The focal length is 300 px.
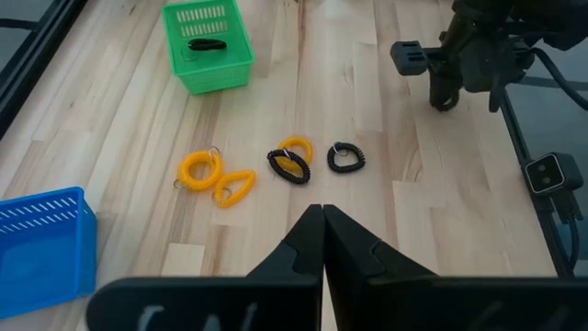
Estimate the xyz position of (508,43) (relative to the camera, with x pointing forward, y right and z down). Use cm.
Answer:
(33.5, 24.1, -14.2)

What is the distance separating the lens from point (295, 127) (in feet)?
1.433

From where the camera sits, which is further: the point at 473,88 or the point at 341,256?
the point at 473,88

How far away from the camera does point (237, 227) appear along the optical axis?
361mm

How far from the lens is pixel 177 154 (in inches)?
15.82

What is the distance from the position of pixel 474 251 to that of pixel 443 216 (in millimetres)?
54

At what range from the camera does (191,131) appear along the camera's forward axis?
421mm

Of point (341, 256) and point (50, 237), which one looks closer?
point (341, 256)

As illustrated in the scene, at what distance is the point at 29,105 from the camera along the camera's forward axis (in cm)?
42.3

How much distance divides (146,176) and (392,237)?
0.323 metres

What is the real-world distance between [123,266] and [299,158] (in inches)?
9.49

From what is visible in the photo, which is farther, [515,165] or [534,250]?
[515,165]

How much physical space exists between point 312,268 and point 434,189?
388mm

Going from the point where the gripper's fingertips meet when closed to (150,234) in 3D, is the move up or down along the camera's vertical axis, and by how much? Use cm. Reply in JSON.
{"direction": "down", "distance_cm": 6.0}

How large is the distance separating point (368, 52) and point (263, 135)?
0.835ft

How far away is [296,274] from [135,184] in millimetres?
378

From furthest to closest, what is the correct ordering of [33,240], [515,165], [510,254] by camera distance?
[515,165]
[510,254]
[33,240]

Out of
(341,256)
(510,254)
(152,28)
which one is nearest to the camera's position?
(341,256)

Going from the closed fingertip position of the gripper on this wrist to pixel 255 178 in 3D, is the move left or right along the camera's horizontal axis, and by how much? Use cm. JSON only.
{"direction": "left", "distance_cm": 6.4}

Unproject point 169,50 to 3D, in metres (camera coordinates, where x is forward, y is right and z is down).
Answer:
(0.414, -0.178, -0.165)

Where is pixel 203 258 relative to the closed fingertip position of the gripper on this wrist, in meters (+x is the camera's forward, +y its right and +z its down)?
(0.232, -0.117, 0.085)

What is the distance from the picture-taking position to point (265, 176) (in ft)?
1.299

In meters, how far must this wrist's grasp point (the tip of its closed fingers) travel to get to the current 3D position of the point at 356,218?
0.280

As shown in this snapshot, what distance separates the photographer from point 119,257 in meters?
0.335

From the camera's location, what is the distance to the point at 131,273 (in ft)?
1.077

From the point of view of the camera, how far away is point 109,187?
374 millimetres

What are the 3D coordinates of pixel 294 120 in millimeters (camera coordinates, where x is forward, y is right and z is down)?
(442, -3, -70)
